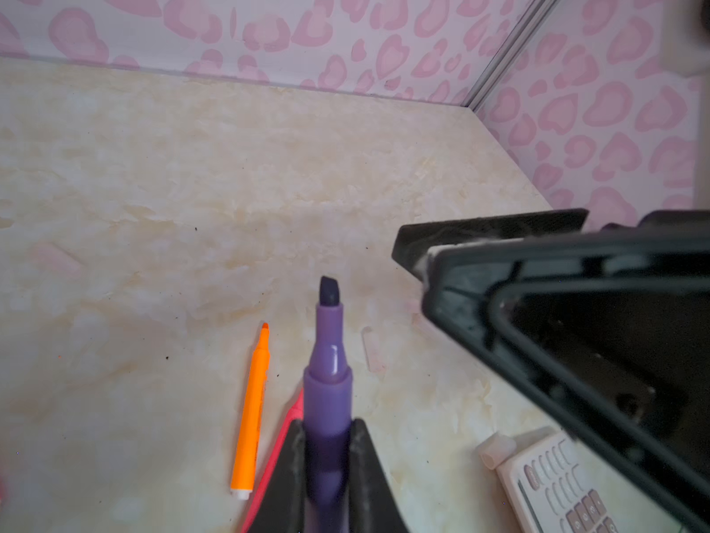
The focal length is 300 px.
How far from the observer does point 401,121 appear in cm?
58.9

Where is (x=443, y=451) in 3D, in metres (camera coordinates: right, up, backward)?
(0.082, -0.163, -0.291)

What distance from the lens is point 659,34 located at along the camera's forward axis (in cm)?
54.8

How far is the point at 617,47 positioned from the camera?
1.930 feet

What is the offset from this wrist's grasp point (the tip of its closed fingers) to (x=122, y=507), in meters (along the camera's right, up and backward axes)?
(-0.138, -0.093, -0.083)

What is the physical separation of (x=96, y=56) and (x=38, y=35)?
56mm

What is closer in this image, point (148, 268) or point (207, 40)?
point (148, 268)

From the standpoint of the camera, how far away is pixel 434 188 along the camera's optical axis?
20.35 inches

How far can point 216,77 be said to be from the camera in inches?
17.27

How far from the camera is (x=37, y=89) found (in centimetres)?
29.4

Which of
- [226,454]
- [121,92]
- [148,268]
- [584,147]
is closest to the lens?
[226,454]

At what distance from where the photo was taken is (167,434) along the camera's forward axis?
8.02 inches

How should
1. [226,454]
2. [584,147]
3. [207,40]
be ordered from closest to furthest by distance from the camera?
1. [226,454]
2. [207,40]
3. [584,147]

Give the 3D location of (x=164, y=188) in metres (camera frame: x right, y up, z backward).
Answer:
(-0.205, 0.078, -0.301)

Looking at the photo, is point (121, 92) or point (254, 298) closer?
point (254, 298)

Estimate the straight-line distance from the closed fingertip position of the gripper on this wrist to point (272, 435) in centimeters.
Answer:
16.9

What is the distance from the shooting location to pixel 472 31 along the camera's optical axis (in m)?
0.635

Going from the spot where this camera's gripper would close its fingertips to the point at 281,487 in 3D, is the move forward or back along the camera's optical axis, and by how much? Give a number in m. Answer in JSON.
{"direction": "back", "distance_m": 0.033}

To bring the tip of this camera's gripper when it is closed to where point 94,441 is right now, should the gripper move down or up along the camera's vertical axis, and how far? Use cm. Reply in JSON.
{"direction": "down", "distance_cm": 6.0}

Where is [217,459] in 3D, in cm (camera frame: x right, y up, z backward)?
(-10.2, -13.2, -21.0)

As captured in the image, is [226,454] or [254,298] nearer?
[226,454]

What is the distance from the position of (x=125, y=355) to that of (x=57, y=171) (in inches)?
7.59

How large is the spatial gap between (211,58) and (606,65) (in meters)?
0.704

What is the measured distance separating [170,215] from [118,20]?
0.904ft

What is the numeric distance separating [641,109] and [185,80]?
761 millimetres

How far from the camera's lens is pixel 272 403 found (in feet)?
0.804

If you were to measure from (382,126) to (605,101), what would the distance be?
428mm
